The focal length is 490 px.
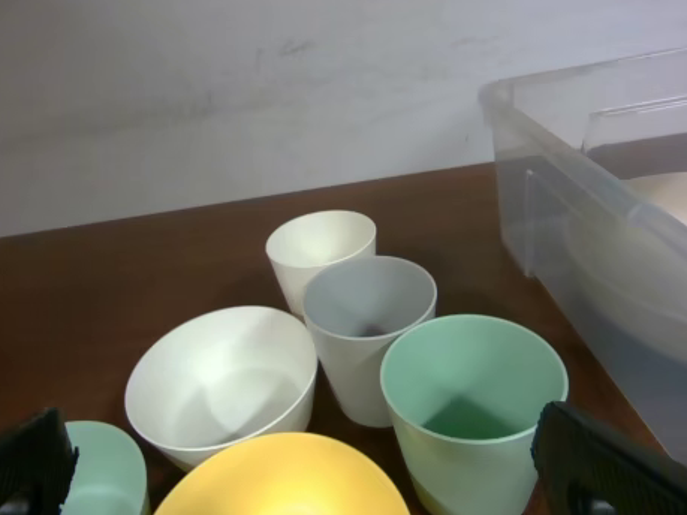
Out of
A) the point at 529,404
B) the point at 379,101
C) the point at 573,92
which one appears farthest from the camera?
the point at 379,101

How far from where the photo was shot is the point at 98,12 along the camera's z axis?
0.518 m

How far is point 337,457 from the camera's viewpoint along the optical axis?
230 millimetres

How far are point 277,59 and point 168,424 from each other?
1.352 ft

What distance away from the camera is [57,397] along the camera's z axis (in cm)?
35.8

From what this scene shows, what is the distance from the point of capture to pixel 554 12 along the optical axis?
53.0 cm

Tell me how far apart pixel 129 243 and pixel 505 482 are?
1.648 ft

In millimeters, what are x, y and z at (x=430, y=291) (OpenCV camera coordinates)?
(47, 19, 272)

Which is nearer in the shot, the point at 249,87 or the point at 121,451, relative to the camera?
the point at 121,451

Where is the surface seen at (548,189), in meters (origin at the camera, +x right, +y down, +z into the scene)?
(0.128, -0.043, 0.314)

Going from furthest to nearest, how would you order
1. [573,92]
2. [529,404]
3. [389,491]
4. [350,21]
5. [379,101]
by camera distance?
[379,101]
[350,21]
[573,92]
[529,404]
[389,491]

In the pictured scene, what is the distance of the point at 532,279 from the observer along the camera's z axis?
1.314 feet

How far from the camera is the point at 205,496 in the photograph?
0.232 metres

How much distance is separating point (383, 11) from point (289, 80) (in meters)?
0.126

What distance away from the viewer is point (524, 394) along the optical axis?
0.786ft

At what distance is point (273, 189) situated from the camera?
2.052ft

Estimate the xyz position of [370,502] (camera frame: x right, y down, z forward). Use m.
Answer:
(0.012, 0.111, 0.220)

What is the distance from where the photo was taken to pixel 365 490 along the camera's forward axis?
223 mm

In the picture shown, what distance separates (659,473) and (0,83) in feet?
2.316

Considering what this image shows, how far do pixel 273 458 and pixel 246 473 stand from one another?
0.052ft

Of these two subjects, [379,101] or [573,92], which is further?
[379,101]

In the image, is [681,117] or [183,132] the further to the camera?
[183,132]

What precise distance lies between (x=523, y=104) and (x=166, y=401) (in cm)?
35.7
